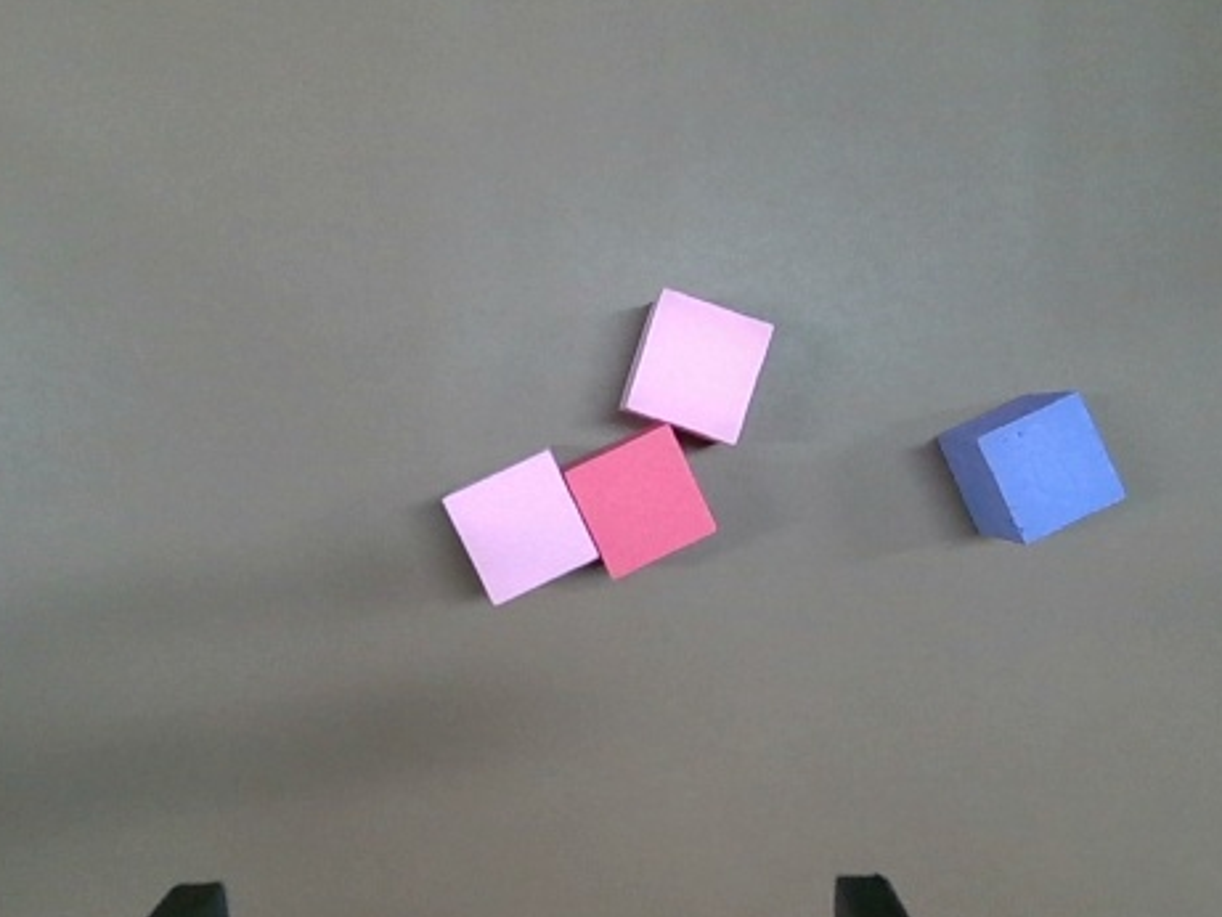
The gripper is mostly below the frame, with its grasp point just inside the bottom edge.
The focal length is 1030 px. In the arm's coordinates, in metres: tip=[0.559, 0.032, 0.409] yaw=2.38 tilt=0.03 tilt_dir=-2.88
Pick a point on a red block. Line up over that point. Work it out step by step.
Red block: at (637, 494)
Spot straight below the gripper: (565, 573)
Gap right in the image ~ 0.036 m
Gap up in the image ~ 0.039 m
Image right, in the arm's axes = (cos(yaw), sin(yaw)) = (cos(2.38), sin(2.38)) = (-0.724, 0.690)
Image up, in the arm's axes = (-sin(yaw), cos(yaw)) = (-0.690, -0.724)
Move = gap right * image right + gap up * image up = 0.036 * (-0.724, 0.690) + 0.039 * (-0.690, -0.724) = (-0.053, -0.003) m
New position = tip + move = (0.559, 0.032) + (-0.053, -0.003) = (0.506, 0.029) m
Length of the move = sqrt((-0.053)**2 + (-0.003)**2) = 0.053 m
Lined up before the move (within 0.02 m)? 0.053 >= 0.02, so no
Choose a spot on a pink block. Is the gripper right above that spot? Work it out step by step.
Pink block: at (701, 348)
Spot straight below the gripper: (565, 573)
Gap right in the image ~ 0.068 m
Gap up in the image ~ 0.111 m
Image right, in the arm's axes = (cos(yaw), sin(yaw)) = (cos(2.38), sin(2.38)) = (-0.724, 0.690)
Image up, in the arm's axes = (-sin(yaw), cos(yaw)) = (-0.690, -0.724)
Move = gap right * image right + gap up * image up = 0.068 * (-0.724, 0.690) + 0.111 * (-0.690, -0.724) = (-0.126, -0.033) m
New position = tip + move = (0.559, 0.032) + (-0.126, -0.033) = (0.433, -0.001) m
Length of the move = sqrt((-0.126)**2 + (-0.033)**2) = 0.130 m
Lined up (within 0.02 m)? 0.130 >= 0.02, so no
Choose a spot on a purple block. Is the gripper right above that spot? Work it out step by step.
Purple block: at (1032, 467)
Spot straight below the gripper: (565, 573)
Gap right in the image ~ 0.237 m
Gap up in the image ~ 0.050 m
Image right, in the arm's axes = (cos(yaw), sin(yaw)) = (cos(2.38), sin(2.38)) = (-0.724, 0.690)
Image up, in the arm's axes = (-sin(yaw), cos(yaw)) = (-0.690, -0.724)
Move = gap right * image right + gap up * image up = 0.237 * (-0.724, 0.690) + 0.050 * (-0.690, -0.724) = (-0.206, 0.127) m
New position = tip + move = (0.559, 0.032) + (-0.206, 0.127) = (0.353, 0.159) m
Length of the move = sqrt((-0.206)**2 + 0.127**2) = 0.242 m
Lined up (within 0.02 m)? 0.242 >= 0.02, so no
